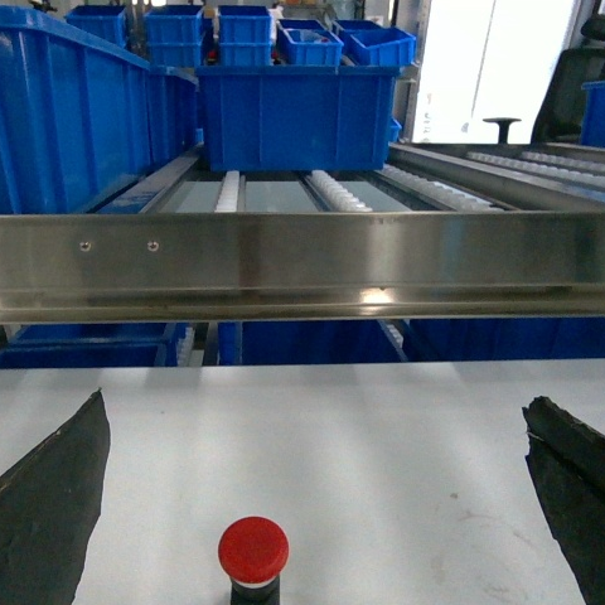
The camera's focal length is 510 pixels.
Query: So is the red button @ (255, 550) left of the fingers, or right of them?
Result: Left
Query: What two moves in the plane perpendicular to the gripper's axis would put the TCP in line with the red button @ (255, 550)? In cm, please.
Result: Left 1.6 centimetres and down 17.7 centimetres
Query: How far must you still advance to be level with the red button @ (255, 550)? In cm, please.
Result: 9.3 centimetres
